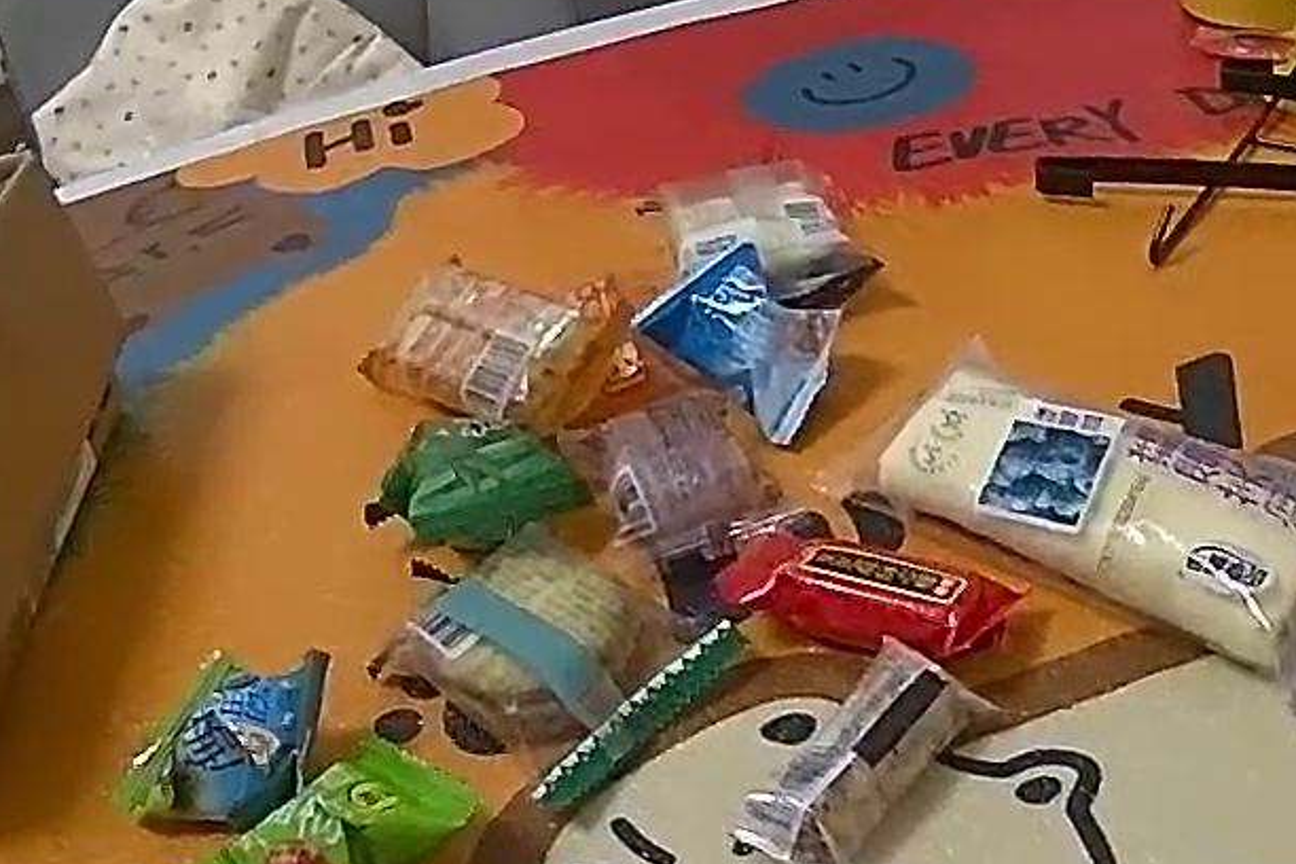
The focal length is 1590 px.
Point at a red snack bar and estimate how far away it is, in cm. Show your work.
Position in the image: (858, 598)
Edge pixels: (725, 568), (999, 630)
Apparent size = sqrt((999 - 725)**2 + (630 - 568)**2) = 281 px
Actual size ~ 7.0 cm
Depth = focal length * actual size / apparent size = 1590 * 7.0 / 281 = 39.6 cm
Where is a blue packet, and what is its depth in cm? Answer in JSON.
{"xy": [236, 742], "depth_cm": 35.4}
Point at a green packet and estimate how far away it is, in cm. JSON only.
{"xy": [352, 837], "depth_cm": 32.9}
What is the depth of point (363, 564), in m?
0.442
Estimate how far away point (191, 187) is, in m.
0.674
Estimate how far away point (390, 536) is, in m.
0.449
